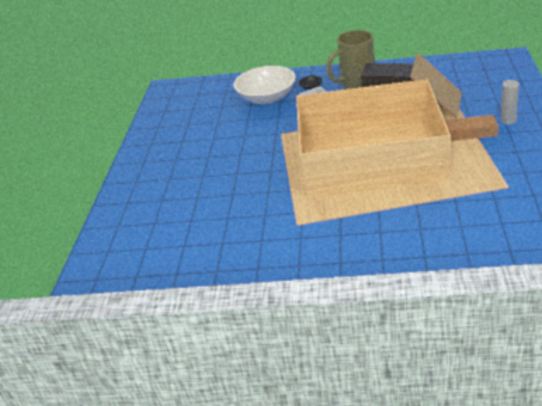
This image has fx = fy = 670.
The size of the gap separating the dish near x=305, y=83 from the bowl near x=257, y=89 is 2 centimeters.
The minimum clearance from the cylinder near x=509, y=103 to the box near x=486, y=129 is 2 centimeters.
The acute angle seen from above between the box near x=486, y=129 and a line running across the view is 1 degree.
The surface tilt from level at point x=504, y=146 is 0 degrees.
